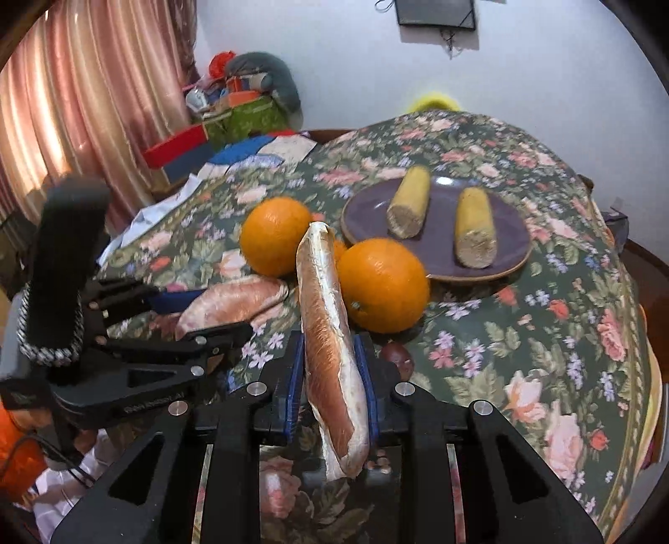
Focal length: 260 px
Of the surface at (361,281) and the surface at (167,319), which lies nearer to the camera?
The surface at (361,281)

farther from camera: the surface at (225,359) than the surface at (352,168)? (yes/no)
No

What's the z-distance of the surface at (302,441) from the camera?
About 4.7 inches

